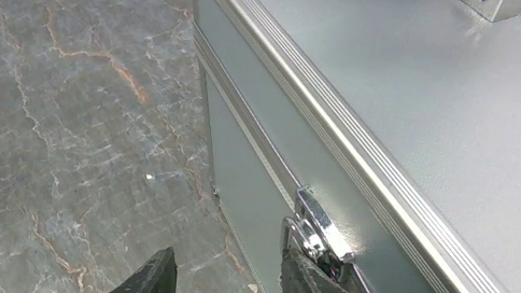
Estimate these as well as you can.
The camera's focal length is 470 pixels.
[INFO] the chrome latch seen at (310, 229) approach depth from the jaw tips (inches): 0.3
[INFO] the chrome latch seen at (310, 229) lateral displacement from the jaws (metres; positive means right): 0.026
